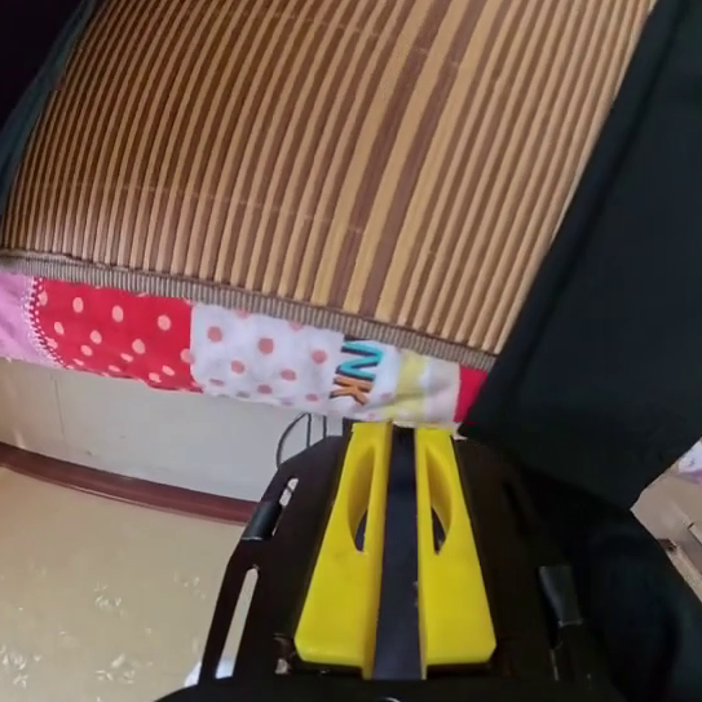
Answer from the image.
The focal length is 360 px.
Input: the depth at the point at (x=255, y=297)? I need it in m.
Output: 0.339 m
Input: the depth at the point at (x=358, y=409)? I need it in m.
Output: 0.399 m
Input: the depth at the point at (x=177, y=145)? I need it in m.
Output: 0.279 m
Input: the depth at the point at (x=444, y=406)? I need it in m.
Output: 0.393 m
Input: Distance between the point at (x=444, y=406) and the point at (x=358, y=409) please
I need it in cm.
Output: 9.6 cm
